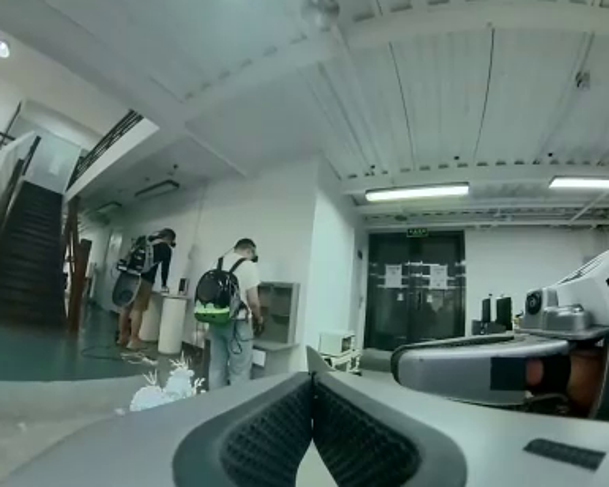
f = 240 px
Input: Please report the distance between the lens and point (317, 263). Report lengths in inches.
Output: 105.9 in
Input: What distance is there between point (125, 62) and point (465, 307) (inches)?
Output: 228.3 in
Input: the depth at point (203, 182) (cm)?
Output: 376.5 cm
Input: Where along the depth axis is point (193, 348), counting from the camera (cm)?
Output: 287.0 cm
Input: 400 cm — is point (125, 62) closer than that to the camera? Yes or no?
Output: yes
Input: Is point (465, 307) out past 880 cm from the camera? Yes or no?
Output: no
